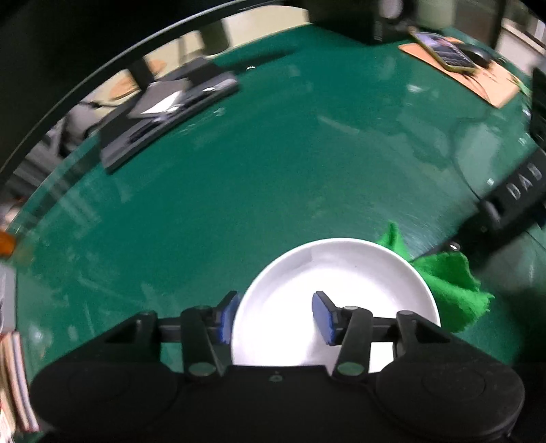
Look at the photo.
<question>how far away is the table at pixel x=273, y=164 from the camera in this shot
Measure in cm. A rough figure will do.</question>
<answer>~24 centimeters</answer>
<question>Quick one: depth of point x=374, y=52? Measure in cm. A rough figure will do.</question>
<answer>~33 centimeters</answer>
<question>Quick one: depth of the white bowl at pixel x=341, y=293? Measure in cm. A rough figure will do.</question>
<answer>~15 centimeters</answer>
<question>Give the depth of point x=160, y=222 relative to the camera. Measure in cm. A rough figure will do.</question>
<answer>~24 centimeters</answer>
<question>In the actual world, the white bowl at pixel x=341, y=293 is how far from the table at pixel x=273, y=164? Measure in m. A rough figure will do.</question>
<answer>~0.15 meters</answer>
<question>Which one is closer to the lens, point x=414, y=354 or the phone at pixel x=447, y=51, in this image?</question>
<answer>Point x=414, y=354</answer>
